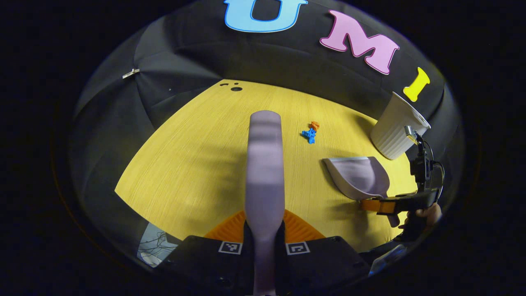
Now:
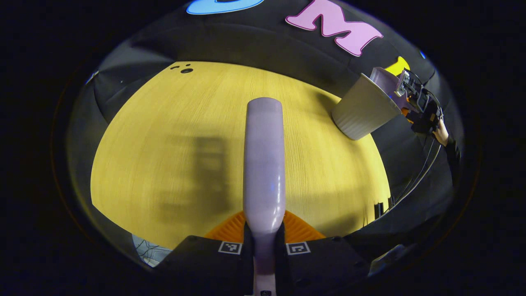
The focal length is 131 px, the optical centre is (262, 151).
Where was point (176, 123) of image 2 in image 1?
[232, 134]
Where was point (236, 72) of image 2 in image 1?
[283, 94]
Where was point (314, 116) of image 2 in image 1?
[354, 138]
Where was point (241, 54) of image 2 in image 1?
[285, 77]
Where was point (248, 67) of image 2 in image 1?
[292, 90]
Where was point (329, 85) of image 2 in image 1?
[366, 107]
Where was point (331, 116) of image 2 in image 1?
[369, 137]
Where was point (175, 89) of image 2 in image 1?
[228, 105]
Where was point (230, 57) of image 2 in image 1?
[275, 80]
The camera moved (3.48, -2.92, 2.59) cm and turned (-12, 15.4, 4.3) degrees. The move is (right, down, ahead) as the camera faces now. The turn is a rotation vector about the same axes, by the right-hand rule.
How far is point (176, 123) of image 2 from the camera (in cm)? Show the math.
Match in image 1: (232, 134)
Lens distortion: too large to triangulate
Depth ≈ 26.3 cm
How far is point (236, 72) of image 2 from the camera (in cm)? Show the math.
Match in image 1: (283, 94)
Lens distortion: too large to triangulate
Depth ≈ 44.3 cm
